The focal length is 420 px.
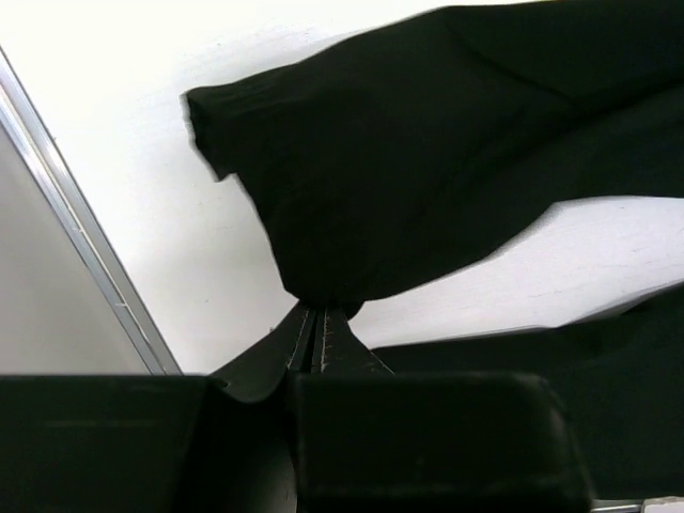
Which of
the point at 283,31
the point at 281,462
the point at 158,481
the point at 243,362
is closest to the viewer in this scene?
the point at 158,481

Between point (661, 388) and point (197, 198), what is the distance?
0.368 m

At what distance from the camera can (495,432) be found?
3.1 cm

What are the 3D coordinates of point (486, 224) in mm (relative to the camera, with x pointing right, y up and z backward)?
(92, 22, -253)

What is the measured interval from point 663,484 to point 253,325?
0.377 meters

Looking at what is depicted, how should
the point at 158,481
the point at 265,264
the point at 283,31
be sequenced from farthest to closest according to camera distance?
the point at 265,264 → the point at 283,31 → the point at 158,481

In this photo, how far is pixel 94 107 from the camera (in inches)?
9.29

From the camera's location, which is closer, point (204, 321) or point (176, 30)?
point (176, 30)

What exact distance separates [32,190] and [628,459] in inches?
19.51

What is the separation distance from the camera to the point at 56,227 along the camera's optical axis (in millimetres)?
283

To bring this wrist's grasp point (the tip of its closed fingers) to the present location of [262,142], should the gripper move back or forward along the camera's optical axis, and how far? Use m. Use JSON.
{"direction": "forward", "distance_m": 0.074}

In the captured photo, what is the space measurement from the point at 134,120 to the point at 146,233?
0.072 metres

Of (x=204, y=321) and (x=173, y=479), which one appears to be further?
(x=204, y=321)

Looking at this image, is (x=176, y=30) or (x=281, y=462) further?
(x=176, y=30)

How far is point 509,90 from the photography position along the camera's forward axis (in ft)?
0.686

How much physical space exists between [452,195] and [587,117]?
0.078m

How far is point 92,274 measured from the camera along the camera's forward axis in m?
0.302

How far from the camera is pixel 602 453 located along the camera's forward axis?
34.4 centimetres

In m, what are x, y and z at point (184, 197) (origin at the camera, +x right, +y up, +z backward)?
(-0.093, 0.039, -0.260)

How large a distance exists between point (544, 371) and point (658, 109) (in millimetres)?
188

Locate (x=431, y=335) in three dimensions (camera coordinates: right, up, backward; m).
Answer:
(0.071, -0.054, -0.304)

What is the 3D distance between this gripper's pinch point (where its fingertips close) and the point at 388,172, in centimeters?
10.6

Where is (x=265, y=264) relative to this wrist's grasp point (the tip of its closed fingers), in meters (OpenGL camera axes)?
(-0.040, 0.014, -0.132)

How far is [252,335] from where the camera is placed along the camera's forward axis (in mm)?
311

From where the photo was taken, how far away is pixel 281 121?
215mm

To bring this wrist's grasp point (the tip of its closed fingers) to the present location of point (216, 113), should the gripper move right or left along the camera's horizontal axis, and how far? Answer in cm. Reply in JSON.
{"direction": "left", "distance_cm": 5.7}

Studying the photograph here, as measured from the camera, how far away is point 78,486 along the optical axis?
0.029 meters
